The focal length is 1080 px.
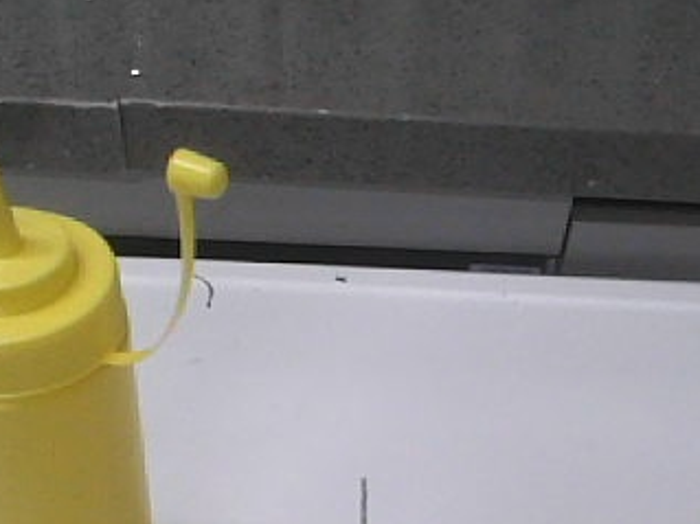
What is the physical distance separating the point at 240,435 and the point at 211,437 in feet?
0.042

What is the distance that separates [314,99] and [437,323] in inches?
4.96

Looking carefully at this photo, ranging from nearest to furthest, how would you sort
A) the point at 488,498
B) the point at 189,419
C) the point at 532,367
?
1. the point at 488,498
2. the point at 189,419
3. the point at 532,367

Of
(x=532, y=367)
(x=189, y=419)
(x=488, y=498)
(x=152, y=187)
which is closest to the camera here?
(x=488, y=498)

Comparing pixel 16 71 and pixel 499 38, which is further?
pixel 499 38

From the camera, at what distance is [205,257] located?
0.588 m

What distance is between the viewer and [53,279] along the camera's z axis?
290 millimetres

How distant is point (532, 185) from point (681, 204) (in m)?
0.085

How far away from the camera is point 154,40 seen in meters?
0.566

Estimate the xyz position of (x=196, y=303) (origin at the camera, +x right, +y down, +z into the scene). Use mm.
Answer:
(-78, 21, 547)

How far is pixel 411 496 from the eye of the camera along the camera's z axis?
17.84 inches

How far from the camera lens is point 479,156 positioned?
52.6cm

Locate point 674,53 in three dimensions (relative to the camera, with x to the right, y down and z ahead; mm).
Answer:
(169, -108, 578)

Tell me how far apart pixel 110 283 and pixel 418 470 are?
8.24 inches

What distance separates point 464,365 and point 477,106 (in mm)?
125

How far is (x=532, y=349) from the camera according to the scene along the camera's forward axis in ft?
1.743

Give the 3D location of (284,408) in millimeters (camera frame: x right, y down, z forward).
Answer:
(-30, 67, 491)

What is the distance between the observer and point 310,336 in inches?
20.94

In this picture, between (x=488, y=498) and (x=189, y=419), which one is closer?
(x=488, y=498)

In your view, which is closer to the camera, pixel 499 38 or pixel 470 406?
pixel 470 406

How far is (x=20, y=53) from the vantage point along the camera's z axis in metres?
0.548

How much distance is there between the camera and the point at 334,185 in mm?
557

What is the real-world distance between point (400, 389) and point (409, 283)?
0.264 ft
